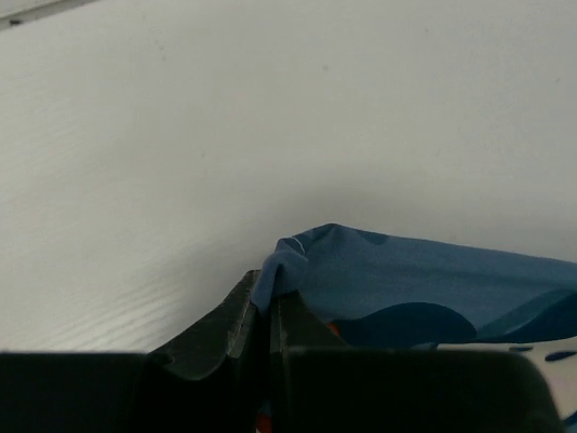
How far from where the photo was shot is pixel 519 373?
1.36 inches

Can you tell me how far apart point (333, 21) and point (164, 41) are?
11.0cm

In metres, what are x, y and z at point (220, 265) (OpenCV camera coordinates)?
(-0.038, 0.028, 0.238)

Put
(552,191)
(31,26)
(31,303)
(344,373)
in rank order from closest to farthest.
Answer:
(344,373) → (31,303) → (31,26) → (552,191)

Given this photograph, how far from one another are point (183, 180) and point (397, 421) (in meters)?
0.227

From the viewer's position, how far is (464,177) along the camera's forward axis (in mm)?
281

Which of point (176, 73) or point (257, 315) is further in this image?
point (176, 73)

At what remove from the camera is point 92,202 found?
23.2cm

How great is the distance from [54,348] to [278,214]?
140 millimetres

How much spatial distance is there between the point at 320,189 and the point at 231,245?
64 millimetres

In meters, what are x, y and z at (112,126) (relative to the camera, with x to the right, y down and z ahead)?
(-0.101, -0.051, 0.242)

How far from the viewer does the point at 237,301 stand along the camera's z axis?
11.0 centimetres

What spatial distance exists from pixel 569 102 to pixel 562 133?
27mm

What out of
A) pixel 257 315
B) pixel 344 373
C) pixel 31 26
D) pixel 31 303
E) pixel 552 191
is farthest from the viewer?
pixel 552 191

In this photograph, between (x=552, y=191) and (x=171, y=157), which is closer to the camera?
(x=171, y=157)

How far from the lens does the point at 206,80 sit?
0.259m

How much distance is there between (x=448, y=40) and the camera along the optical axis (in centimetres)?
30.0

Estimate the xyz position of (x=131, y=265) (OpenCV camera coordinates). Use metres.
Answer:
(-0.086, 0.027, 0.230)

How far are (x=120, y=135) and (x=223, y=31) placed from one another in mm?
92

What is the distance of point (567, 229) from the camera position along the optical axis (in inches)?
11.40

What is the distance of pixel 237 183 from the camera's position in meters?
0.249

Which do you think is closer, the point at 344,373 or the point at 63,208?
the point at 344,373

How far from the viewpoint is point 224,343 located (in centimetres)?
8.2
